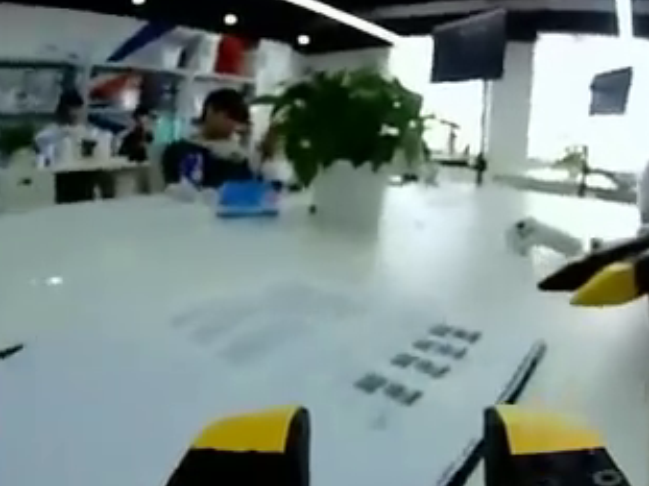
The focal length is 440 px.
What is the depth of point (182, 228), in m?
0.730
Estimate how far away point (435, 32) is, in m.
2.349
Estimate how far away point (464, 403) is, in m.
0.251
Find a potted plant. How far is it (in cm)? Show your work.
Position in the image: (343, 124)
Edges: (293, 172), (420, 114)
Apparent size = sqrt((420 - 293)^2 + (172 - 114)^2) = 140 px
Physical size: about 25.3 cm
Distance from the camera = focal length * physical size / apparent size = 440 * 25.3 / 140 = 79.5 cm
